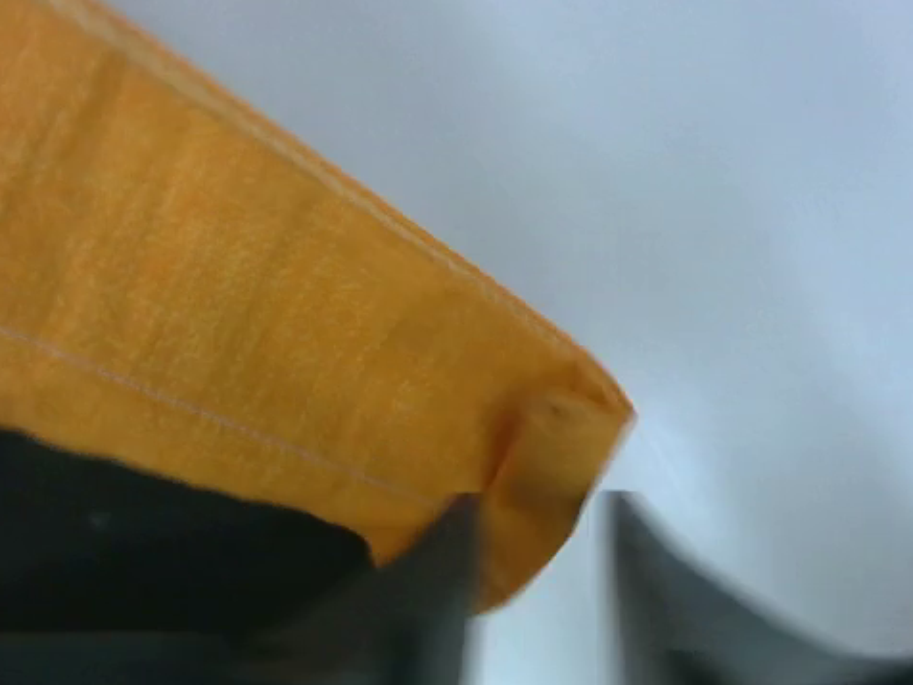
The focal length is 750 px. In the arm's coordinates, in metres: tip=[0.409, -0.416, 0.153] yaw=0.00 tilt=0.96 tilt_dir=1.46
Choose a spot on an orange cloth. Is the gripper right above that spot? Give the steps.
Orange cloth: pixel (152, 288)
Going straight down, the gripper lands at: (490, 496)
Offset right in the image: about -0.096 m
Offset up in the image: about 0.057 m
Image right, in the arm's axes = (cos(yaw), sin(yaw)) = (cos(0.00), sin(0.00)) = (1.000, 0.000)
Image up, in the arm's axes = (-sin(yaw), cos(yaw)) = (0.000, 1.000)
Move = offset right * image right + offset up * image up = -0.096 * (1.000, 0.000) + 0.057 * (0.000, 1.000) = (-0.096, 0.057) m
New position = tip + move = (0.409, -0.416) + (-0.096, 0.057) = (0.313, -0.359) m
Length of the move = sqrt((-0.096)^2 + 0.057^2) = 0.112 m
Lined up (within 0.02 m)? 0.112 >= 0.02, so no
